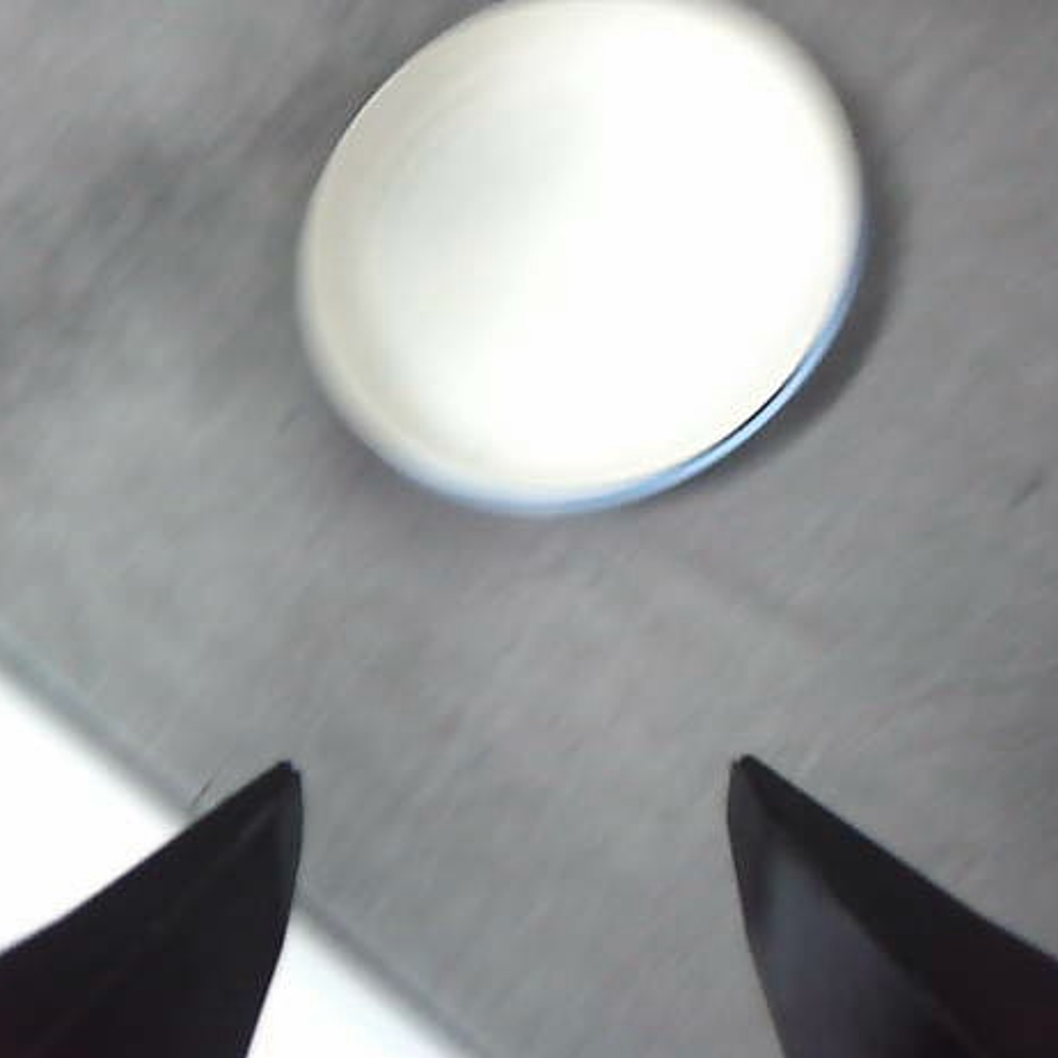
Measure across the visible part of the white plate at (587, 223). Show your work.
Physical span ≈ 21.8 cm
Opposite edges: (301, 254), (857, 254)
Span in pixels = 857 − 301 = 556 px
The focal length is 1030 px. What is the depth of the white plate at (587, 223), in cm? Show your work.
Depth = focal length × physical span / span in pixels = 1030 × 21.8 / 556 = 40.4 cm
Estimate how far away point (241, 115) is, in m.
0.490
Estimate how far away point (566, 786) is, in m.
0.349
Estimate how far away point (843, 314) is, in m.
0.366
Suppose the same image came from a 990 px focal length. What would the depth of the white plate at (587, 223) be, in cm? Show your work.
Depth = focal length × physical span / span in pixels = 990 × 21.8 / 556 = 38.8 cm
